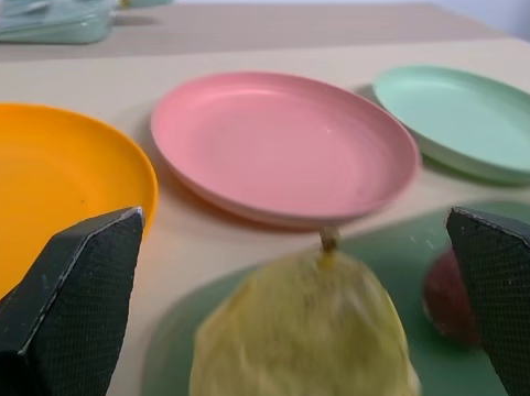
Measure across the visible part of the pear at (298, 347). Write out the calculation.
Real size ≈ 6.5 cm
Opposite edges: (194, 347), (408, 347)
Size in the image = 408 - 194 = 214 px
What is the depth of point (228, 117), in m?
0.354
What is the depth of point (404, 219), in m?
0.283
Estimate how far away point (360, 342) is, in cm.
11.3
